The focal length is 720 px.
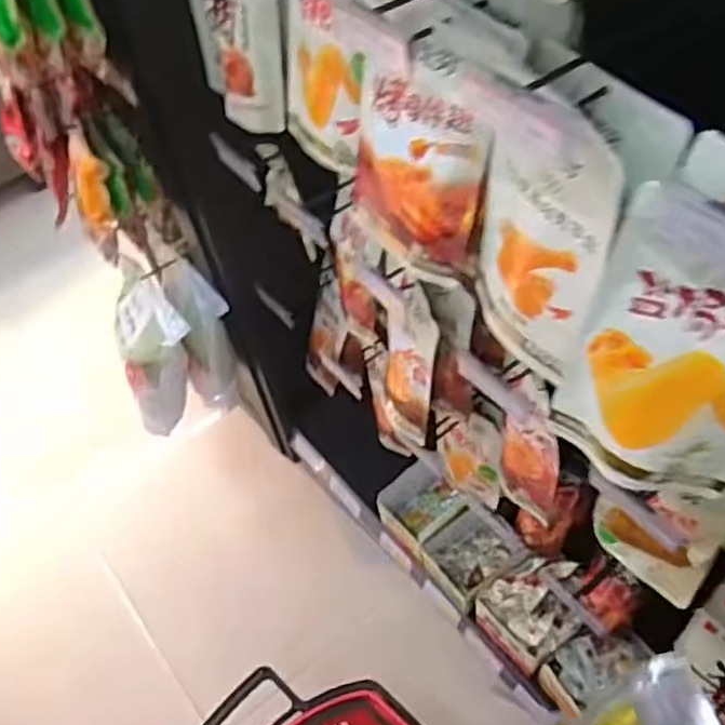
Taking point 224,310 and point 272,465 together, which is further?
point 272,465

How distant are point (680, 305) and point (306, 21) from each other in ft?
1.954

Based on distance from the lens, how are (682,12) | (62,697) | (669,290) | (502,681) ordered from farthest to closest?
(62,697)
(502,681)
(682,12)
(669,290)

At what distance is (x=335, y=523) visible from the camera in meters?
1.782

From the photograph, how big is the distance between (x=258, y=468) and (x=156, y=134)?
1.008 metres

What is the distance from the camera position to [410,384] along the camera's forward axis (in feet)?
3.214

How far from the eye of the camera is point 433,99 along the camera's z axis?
66.3 cm

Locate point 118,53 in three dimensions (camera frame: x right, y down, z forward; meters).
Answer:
(-0.341, -0.433, 1.029)

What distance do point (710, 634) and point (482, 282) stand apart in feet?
2.004

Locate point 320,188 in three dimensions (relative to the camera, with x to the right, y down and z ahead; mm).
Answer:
(-65, -273, 1135)

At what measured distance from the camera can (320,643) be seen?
5.503ft

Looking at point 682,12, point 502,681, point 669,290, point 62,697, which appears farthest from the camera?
point 62,697

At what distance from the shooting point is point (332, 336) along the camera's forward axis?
1.457 m

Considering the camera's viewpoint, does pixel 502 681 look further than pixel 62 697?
No

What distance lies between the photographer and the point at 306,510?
5.973ft

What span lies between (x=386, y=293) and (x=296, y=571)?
1101 mm

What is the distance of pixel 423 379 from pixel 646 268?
47.8 cm

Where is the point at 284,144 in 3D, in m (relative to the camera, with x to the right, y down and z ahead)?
(-0.117, -0.330, 1.099)

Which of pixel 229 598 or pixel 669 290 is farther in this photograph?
pixel 229 598

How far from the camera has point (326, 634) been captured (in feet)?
5.519

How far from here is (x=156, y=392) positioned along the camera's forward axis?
147.4 centimetres

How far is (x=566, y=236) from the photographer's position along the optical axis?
0.582m

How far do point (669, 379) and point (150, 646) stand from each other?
1.562 metres
